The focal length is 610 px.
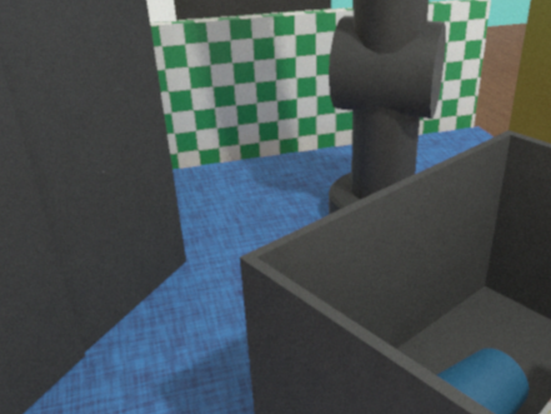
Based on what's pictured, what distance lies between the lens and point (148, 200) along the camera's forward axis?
60.2 cm

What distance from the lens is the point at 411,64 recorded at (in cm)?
60.8

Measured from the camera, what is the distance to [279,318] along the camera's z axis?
14.35 inches

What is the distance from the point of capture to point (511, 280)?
57.9 centimetres

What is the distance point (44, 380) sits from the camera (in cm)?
51.1

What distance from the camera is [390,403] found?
0.996 ft

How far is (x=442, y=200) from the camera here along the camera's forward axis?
1.623 ft

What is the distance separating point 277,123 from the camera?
938mm

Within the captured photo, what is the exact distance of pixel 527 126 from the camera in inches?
103.11
